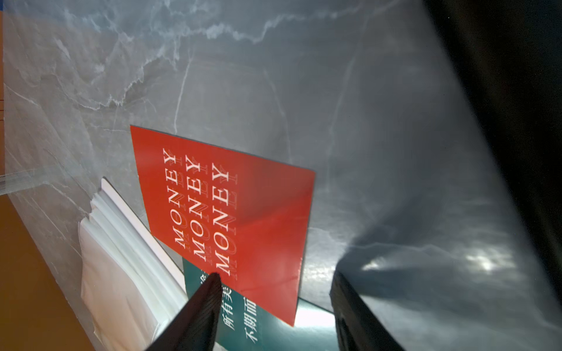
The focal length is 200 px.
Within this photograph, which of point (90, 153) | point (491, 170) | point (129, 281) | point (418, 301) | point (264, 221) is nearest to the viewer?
point (491, 170)

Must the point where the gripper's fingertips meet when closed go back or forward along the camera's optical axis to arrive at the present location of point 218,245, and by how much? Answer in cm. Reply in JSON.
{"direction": "forward", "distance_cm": 4.2}

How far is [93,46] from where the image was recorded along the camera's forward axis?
0.144 m

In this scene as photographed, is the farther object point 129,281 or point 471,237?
point 129,281

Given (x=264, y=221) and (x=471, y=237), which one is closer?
(x=471, y=237)

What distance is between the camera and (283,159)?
3.66 inches

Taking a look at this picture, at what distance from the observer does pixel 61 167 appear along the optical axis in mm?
261

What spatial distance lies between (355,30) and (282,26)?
0.028 metres

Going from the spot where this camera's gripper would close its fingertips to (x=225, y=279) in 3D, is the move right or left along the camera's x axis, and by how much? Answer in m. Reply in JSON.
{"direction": "left", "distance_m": 0.038}

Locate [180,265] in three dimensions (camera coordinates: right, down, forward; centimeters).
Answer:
(-8.4, 7.8, 17.5)

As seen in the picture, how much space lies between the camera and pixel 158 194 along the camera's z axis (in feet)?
0.515

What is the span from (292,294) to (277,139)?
86mm

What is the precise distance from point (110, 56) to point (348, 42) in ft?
0.526

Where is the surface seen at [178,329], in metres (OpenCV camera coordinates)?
(-0.031, 0.047, 0.063)

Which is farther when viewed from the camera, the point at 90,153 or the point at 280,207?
the point at 90,153

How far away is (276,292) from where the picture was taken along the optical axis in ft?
0.401

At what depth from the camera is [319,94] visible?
7.7cm

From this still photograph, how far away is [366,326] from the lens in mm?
63

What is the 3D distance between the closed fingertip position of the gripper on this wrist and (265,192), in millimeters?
41

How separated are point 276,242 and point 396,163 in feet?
0.232

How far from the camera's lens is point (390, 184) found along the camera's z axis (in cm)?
7.4

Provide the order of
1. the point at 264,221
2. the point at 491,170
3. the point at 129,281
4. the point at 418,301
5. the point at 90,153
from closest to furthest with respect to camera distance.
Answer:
the point at 491,170, the point at 418,301, the point at 264,221, the point at 90,153, the point at 129,281

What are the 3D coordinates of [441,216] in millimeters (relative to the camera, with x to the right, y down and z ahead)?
(58, 14, 68)

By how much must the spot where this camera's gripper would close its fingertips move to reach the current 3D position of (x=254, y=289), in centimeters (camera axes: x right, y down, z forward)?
(-1.4, 2.3, 3.6)

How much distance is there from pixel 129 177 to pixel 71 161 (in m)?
0.131

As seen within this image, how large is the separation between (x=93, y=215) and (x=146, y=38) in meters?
0.211

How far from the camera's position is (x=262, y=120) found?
93 millimetres
